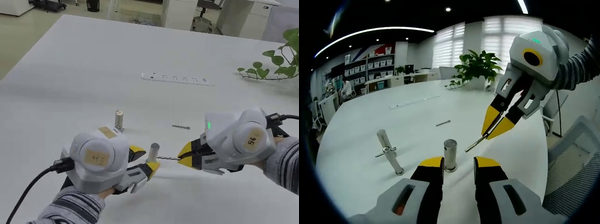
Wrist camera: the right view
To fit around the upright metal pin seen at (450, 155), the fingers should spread 0.018 m.
